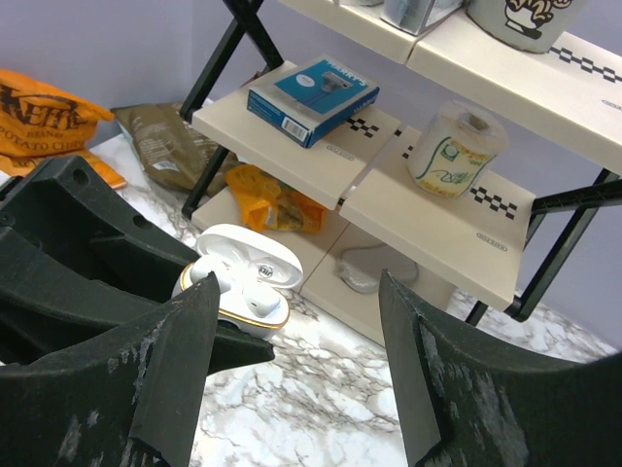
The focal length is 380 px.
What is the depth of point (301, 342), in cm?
59.4
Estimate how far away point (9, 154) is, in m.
0.602
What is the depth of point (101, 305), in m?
0.150
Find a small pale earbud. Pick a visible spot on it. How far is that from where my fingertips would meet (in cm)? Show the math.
Where the fingertips would meet: at (297, 286), depth: about 14.9 cm
Small pale earbud: at (206, 263), depth: about 17.2 cm
Ahead = object depth - fingertip depth = 17.2 - 14.9 = 2.3 cm
Right of the fingertips: about -4.2 cm
Down from the fingertips: about -0.7 cm
Total distance = sqrt(ahead^2 + right^2 + down^2) = sqrt(2.3^2 + (-4.2)^2 + (-0.7)^2) = 4.8 cm
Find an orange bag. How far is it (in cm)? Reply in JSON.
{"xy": [46, 122], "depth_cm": 59.5}
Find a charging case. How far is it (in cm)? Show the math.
Position in the image: (251, 255)
Edge pixels: (225, 320), (261, 234)
Size in the image = sqrt((261 - 225)^2 + (320 - 234)^2) = 93 px
Physical size: about 4.3 cm
Distance = focal length * physical size / size in the image = 380 * 4.3 / 93 = 17.6 cm
